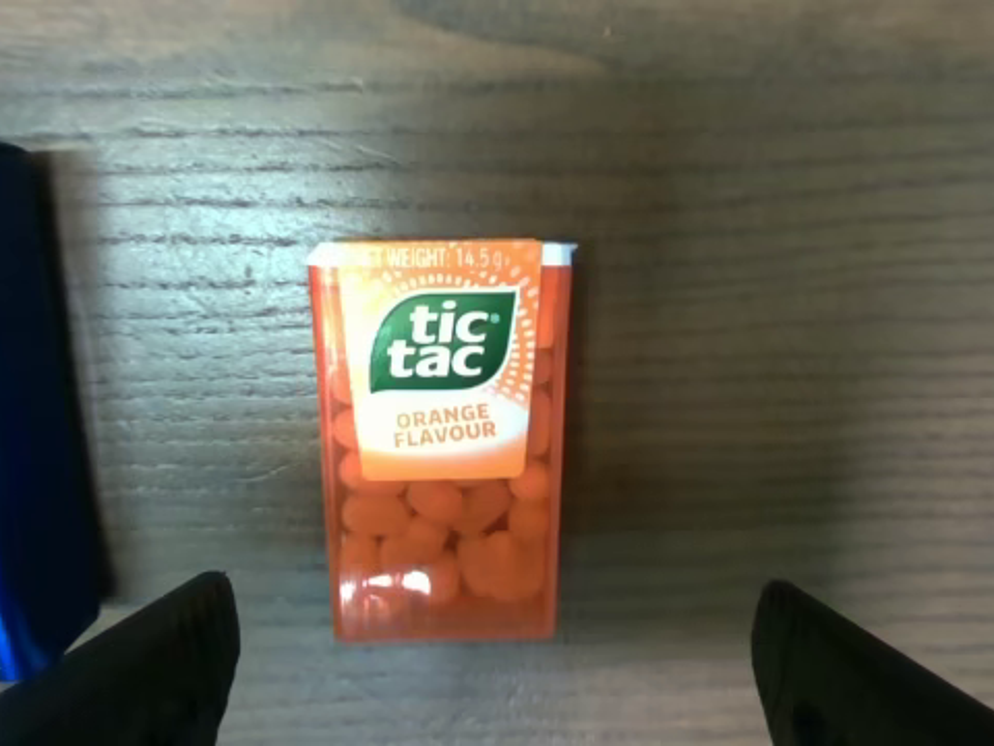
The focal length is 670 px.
What advance is still needed to bring the fingertips level with the orange candy box at column 444, row 434?
13 millimetres.
The orange candy box at column 444, row 434 — how much sideways and how much up or down to line up?
6 millimetres to the left, 24 millimetres up.
